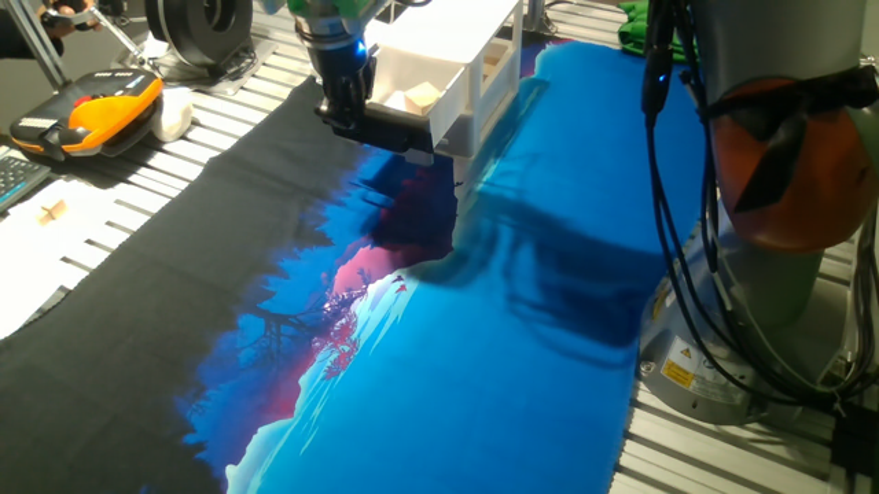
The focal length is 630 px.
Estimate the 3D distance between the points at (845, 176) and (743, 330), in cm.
23.5
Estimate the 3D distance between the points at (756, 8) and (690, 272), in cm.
31.2
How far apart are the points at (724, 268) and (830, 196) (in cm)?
20.3
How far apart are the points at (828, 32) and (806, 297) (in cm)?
29.7
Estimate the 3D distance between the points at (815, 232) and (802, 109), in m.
0.096
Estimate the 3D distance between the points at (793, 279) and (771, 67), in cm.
17.8
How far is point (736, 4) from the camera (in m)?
0.464
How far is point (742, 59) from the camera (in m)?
0.477
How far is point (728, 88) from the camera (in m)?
0.492
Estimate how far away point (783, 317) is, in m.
0.639
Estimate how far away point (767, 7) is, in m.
0.452
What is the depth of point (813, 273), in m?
0.512
